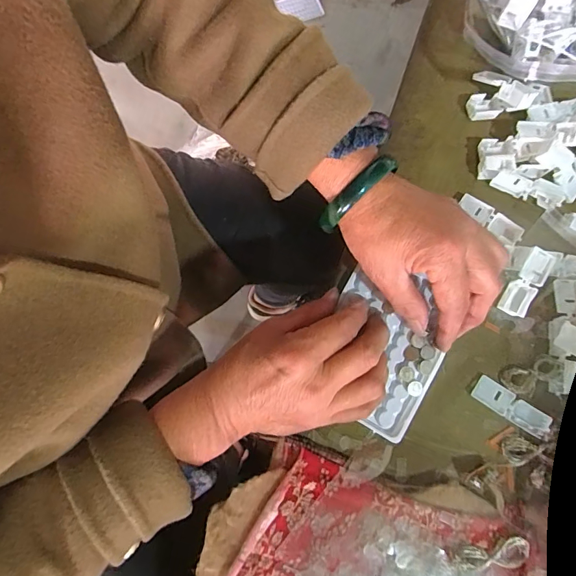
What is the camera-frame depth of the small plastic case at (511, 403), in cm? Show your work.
Opposite edges: (474, 384), (549, 432)
Real size across the view: about 6.7 cm
Apparent size = sqrt((549 - 474)^2 + (432 - 384)^2) = 89 px
Focal length: about 400 px
Distance = focal length * real size / apparent size = 400 * 6.7 / 89 = 30.1 cm
